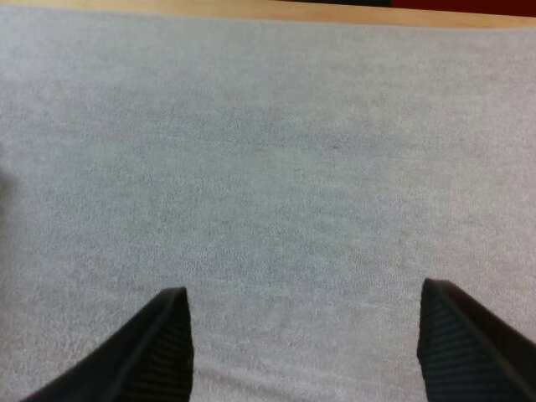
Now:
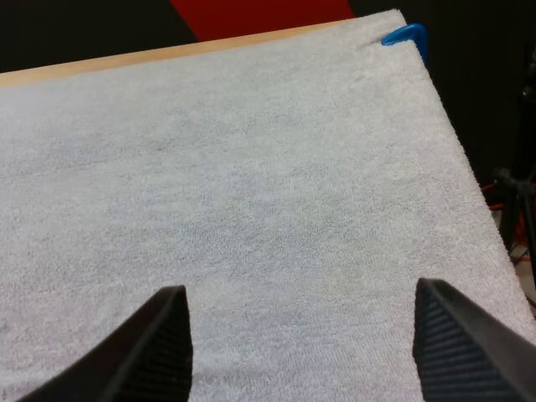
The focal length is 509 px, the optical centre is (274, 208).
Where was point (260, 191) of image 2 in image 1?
[430, 231]
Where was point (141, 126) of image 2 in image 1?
[320, 112]
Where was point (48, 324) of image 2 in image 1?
[224, 315]
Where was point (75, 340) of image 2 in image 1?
[247, 339]
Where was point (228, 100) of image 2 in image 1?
[412, 101]
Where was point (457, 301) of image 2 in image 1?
on the gripper
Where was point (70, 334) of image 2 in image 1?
[243, 332]
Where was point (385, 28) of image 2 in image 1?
out of view
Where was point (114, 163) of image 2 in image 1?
[290, 152]
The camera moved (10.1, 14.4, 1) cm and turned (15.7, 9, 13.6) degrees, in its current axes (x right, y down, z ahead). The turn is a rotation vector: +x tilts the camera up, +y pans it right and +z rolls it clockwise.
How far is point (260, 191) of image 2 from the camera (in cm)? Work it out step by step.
In image 1: (430, 231)
Lens distortion: small
Without the rotation = (430, 231) rotated by (-15.7, -9, -13.6) degrees = (368, 342)
Parallax in y = 342 − 191 = 151 px
Pixels from centre = 342 − 208 = 134 px
Depth = (focal length × move down − pixels from centre × move ahead) / parallax = (509 × 14.4 − 134 × 1) / 151 = (7329.6 − 134) / 151 = 7195.6 / 151 = 47.7 cm
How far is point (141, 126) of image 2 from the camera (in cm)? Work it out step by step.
In image 1: (320, 112)
Lens distortion: small
Without the rotation = (320, 112) rotated by (-15.7, -9, -13.6) degrees = (233, 253)
Parallax in y = 253 − 126 = 127 px
Pixels from centre = 253 − 208 = 45 px
Depth = (focal length × move down − pixels from centre × move ahead) / parallax = (509 × 14.4 − 45 × 1) / 127 = (7329.6 − 45) / 127 = 7284.6 / 127 = 57.4 cm
